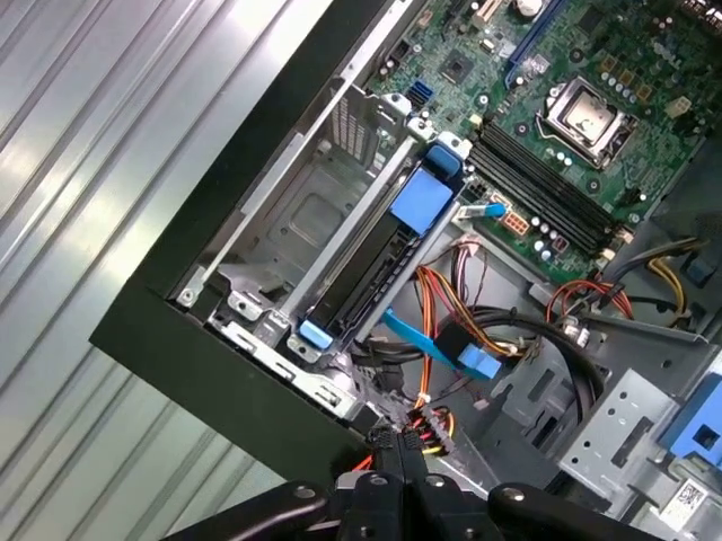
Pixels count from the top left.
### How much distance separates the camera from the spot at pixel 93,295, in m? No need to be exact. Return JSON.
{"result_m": 0.37}

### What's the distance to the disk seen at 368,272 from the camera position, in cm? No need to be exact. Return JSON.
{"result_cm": 22}

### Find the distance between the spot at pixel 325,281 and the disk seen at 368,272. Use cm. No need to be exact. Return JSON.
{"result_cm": 2}

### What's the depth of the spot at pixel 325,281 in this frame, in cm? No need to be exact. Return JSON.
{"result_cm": 23}

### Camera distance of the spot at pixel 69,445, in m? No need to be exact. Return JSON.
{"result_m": 0.38}

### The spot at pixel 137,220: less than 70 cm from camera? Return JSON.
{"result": true}

